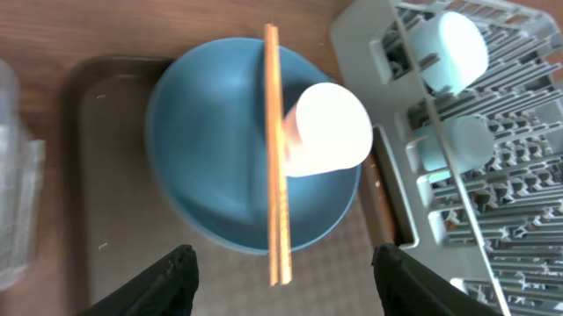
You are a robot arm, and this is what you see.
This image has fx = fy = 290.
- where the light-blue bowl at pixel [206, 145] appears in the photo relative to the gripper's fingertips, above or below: Above
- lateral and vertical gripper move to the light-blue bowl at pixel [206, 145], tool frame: Left: 2.9 inches, then down: 1.5 inches
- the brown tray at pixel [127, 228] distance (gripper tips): 7.2 inches
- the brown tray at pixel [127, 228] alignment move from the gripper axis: Left: 4.9 inches, then down: 3.1 inches
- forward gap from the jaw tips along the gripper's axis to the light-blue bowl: 7.1 inches
